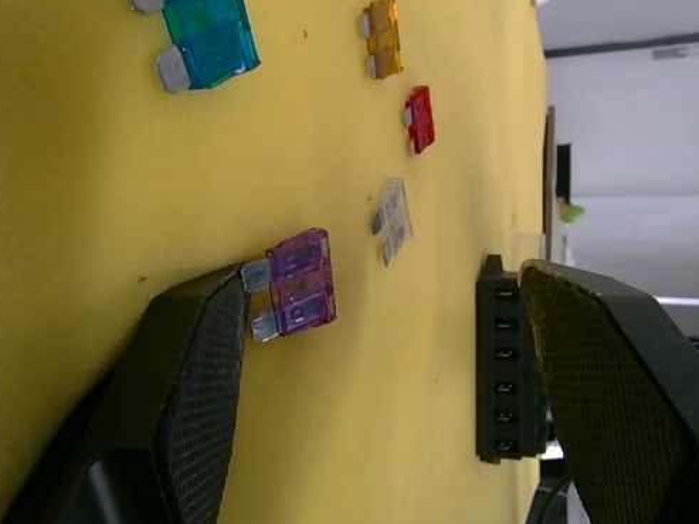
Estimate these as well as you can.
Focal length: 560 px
Q: Tell me how far into the scene the spot at pixel 282,203 sits, measured from the camera. (in inches)
A: 4.0
Q: Looking at this photo, what's the depth of the spot at pixel 665,353 in inches?
A: 2.6
Q: The spot at pixel 231,334 closer than 1.8 inches to the lens?
A: nope
Q: How far are the spot at pixel 633,419 and the spot at pixel 282,203 from each other in inches?
A: 2.6
Q: From the camera, how far is the spot at pixel 633,419 in inches?
A: 2.6
